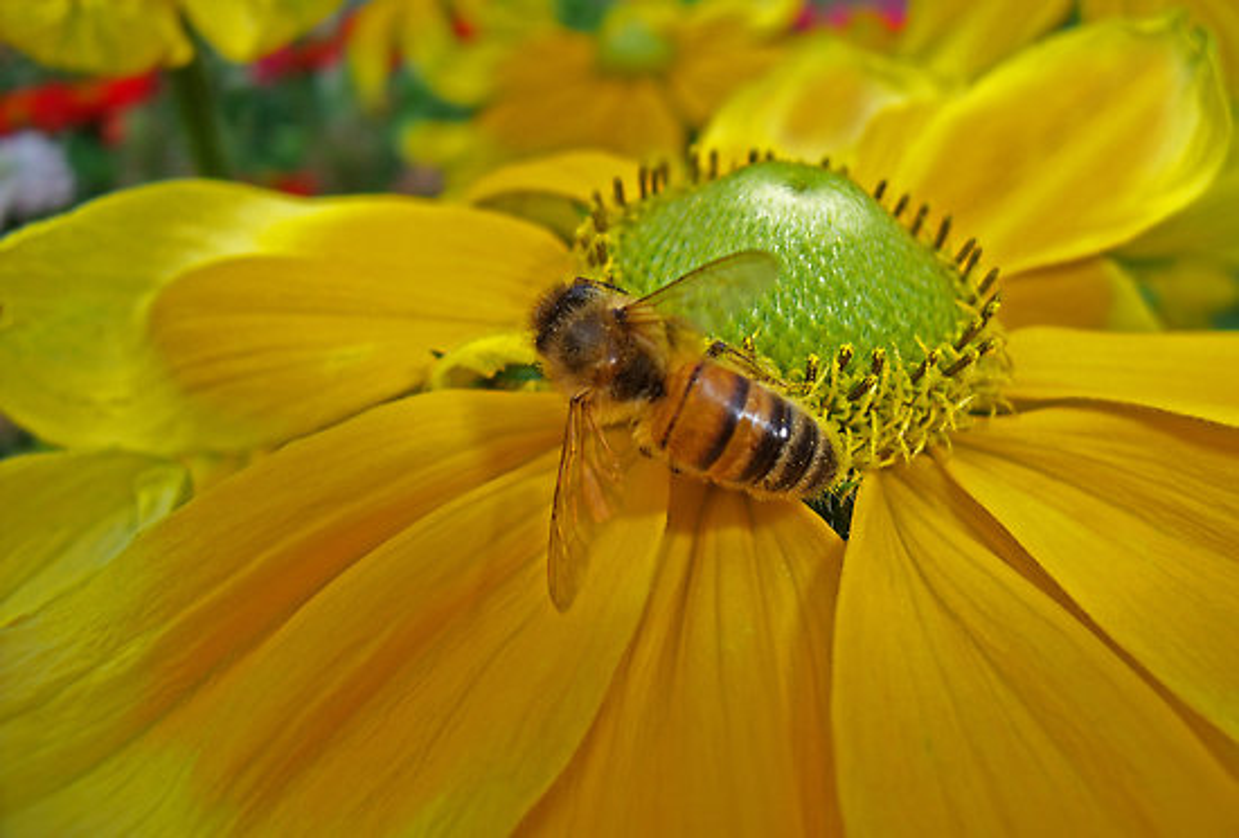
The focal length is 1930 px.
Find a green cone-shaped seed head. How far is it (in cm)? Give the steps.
Location: (812, 251)
Opposite edges: (613, 219), (965, 314)
Apparent span = √((965 − 613)² + (314 − 219)²) = 365 px
Real span ≈ 1.4 cm
Distance = focal length × real span / apparent span = 1930 × 1.4 / 365 = 7.4 cm
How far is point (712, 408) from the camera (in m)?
0.070
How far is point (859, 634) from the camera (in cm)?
6.6
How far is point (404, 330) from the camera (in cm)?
7.9
